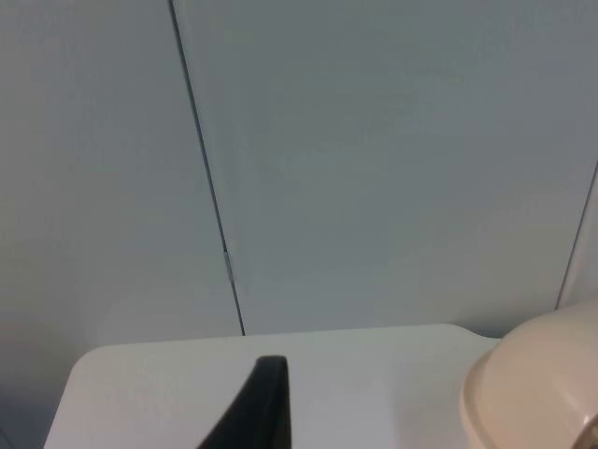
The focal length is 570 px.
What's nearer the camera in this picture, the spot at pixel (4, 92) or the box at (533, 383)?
box at (533, 383)
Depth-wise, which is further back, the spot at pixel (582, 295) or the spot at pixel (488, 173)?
spot at pixel (582, 295)
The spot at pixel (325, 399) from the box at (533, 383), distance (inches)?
11.3
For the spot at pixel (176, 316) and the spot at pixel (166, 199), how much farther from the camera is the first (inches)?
4.5
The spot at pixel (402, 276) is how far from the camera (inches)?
26.9
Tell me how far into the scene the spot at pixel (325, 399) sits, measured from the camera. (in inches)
25.9
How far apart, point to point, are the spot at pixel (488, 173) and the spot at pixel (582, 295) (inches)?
9.1
